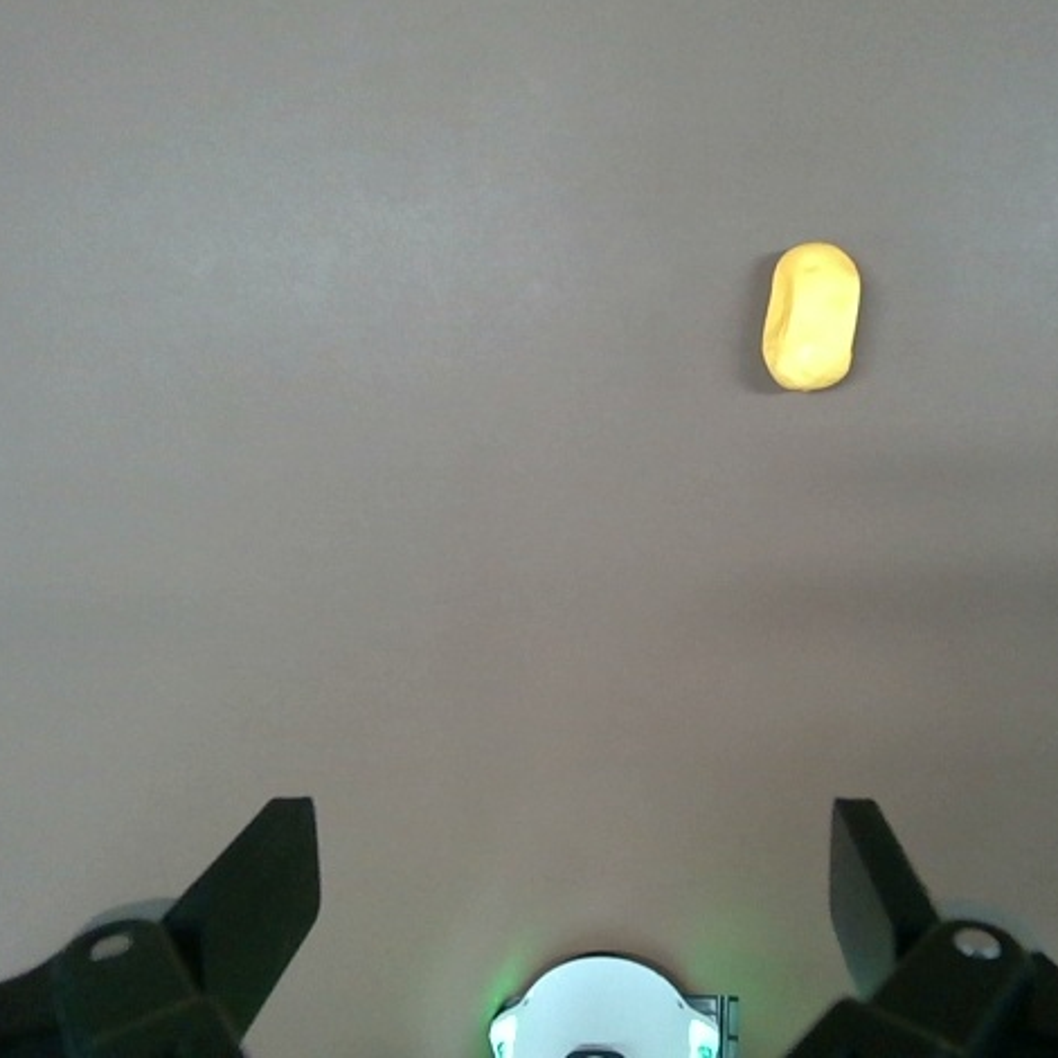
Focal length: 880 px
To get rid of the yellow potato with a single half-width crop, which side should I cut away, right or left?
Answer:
Right
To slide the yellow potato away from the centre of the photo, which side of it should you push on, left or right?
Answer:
Left
